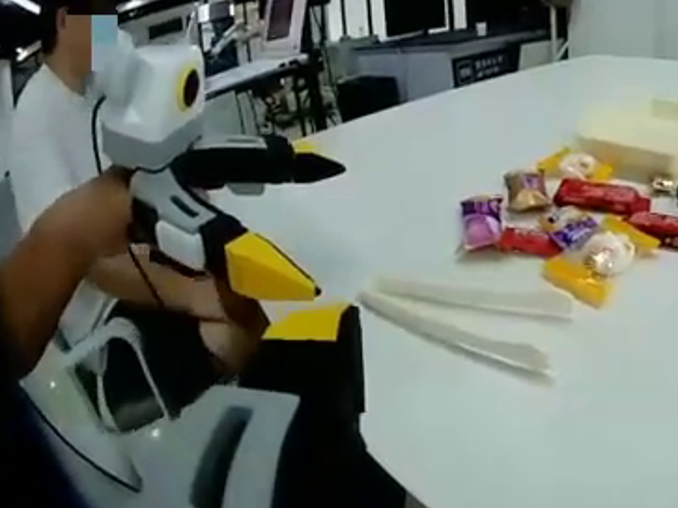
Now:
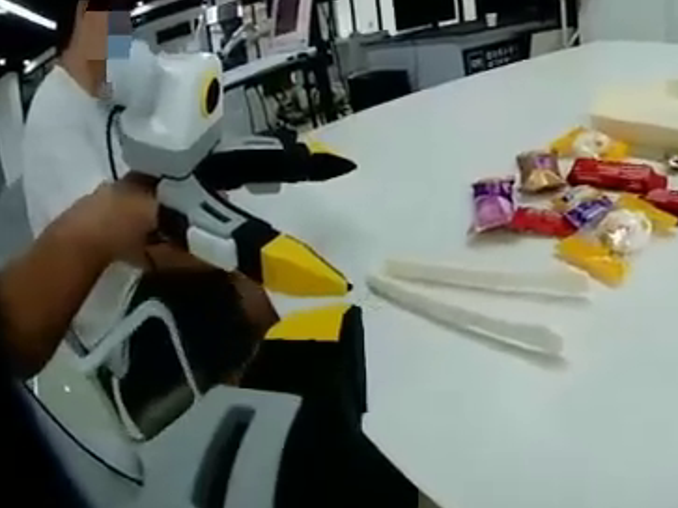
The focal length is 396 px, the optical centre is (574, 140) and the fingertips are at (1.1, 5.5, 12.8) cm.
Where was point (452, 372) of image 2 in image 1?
[443, 386]
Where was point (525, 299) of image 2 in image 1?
[512, 318]
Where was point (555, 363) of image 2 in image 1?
[542, 379]
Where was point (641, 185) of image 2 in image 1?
[625, 207]
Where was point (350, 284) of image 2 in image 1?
[318, 289]
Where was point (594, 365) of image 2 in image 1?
[581, 382]
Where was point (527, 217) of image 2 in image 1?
[514, 237]
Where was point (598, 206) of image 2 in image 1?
[583, 227]
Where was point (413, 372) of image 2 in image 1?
[404, 385]
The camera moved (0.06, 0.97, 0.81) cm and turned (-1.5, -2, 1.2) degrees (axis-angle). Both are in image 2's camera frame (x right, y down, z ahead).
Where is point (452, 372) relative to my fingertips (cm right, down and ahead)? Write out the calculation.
In image 1: (443, 386)
Lens distortion: too large to triangulate
Estimated depth: about 16.4 cm
Right of the camera: about -6.0 cm
Down from the camera: about 11.4 cm
From the fingertips = (right, down, depth) - fingertips = (-6.0, 11.4, 16.4) - (1.1, 5.5, 12.8) = (-7.1, 5.9, 3.6) cm
Between the fingers? no
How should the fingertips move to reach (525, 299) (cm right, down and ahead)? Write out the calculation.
In image 1: (512, 318)
Lens distortion: too large to triangulate
Estimated depth: about 21.5 cm
Right of the camera: about -2.8 cm
Down from the camera: about 9.2 cm
From the fingertips = (right, down, depth) - fingertips = (-2.8, 9.2, 21.5) - (1.1, 5.5, 12.8) = (-3.9, 3.7, 8.7) cm
Between the fingers? no
